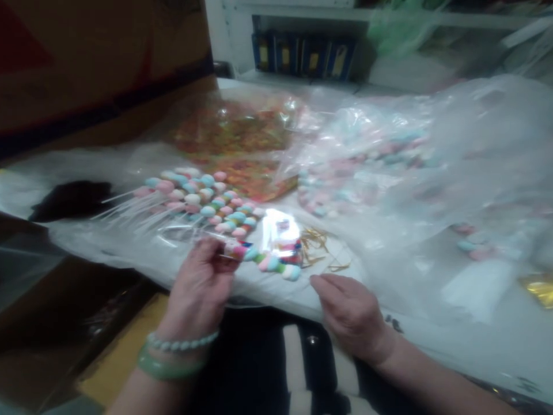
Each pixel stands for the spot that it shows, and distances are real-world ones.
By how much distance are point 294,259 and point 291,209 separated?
5.99 inches

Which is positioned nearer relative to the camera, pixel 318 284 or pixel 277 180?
pixel 318 284

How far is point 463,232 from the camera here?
15.54 inches

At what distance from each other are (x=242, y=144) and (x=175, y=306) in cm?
56.1

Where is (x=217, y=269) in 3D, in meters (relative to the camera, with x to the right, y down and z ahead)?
(-0.085, 0.118, 0.268)

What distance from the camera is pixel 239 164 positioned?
1.724ft

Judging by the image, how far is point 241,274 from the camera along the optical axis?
0.347 metres

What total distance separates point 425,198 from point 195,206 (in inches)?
19.47

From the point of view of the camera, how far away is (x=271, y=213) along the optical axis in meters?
0.432

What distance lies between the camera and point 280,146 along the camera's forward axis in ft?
1.889

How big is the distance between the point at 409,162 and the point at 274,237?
1.247 ft

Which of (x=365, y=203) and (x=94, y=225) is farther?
(x=94, y=225)

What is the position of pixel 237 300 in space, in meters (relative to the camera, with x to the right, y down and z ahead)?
(-0.069, 0.217, 0.325)

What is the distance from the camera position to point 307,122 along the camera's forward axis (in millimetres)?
509

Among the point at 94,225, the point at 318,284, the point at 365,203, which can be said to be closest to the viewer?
the point at 318,284

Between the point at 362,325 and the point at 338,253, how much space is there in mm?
184

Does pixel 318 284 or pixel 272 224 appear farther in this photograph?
pixel 272 224

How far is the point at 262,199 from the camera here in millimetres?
448

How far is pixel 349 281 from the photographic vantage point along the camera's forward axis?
0.237 metres

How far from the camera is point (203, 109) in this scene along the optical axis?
565 mm

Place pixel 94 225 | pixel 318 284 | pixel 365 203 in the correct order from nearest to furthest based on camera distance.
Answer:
pixel 318 284 → pixel 365 203 → pixel 94 225

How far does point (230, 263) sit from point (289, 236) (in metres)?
0.139

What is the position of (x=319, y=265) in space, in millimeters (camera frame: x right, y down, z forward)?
(84, 152, 354)
